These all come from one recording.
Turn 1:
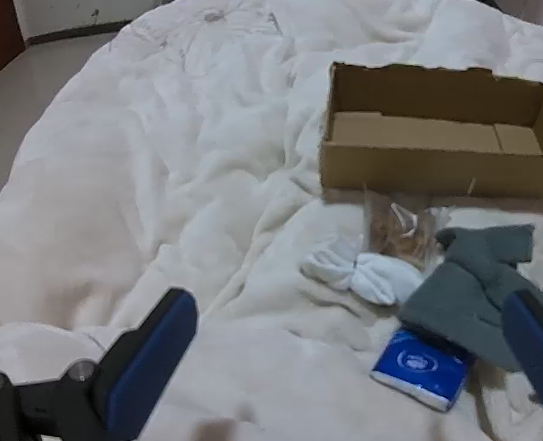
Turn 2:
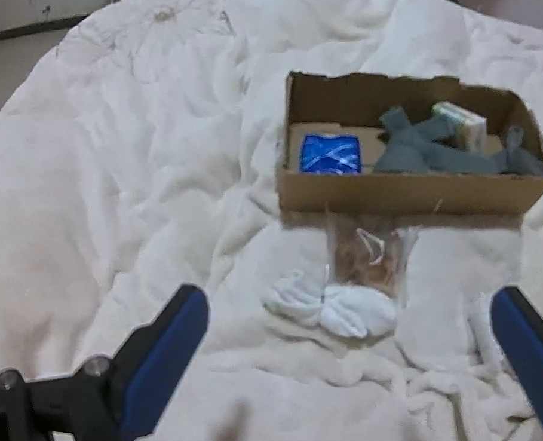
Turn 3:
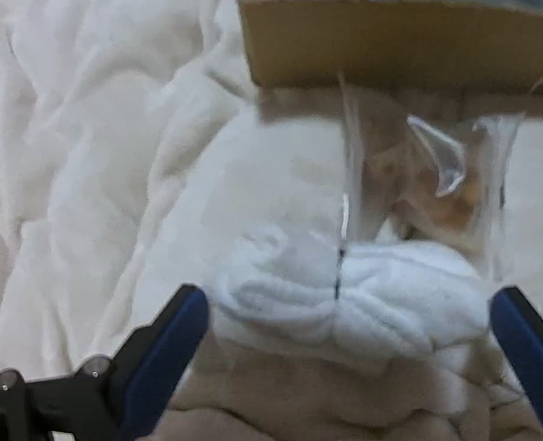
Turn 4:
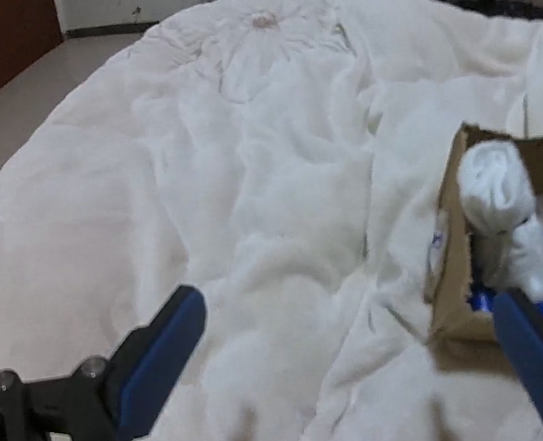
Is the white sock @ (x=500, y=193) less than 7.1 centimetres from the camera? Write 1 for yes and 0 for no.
0

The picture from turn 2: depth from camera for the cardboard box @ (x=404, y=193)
29.4 centimetres.

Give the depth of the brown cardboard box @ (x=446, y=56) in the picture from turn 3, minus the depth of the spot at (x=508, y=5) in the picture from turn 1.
-142.6 centimetres.

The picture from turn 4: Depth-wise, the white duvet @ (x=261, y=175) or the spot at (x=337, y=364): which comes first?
The spot at (x=337, y=364).

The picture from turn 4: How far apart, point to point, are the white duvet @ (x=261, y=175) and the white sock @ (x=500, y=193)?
21.9 centimetres.

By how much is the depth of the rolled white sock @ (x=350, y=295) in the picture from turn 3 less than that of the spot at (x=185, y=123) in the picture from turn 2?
33.6 centimetres.

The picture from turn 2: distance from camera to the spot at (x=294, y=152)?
36.5 centimetres.

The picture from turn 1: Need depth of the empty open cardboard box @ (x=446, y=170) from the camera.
29.2 centimetres.

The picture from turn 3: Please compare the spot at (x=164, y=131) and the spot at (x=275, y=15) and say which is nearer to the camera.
The spot at (x=275, y=15).

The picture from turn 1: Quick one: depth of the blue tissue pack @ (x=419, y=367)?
20.4 centimetres.

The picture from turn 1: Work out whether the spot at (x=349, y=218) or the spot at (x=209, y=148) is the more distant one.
The spot at (x=209, y=148).

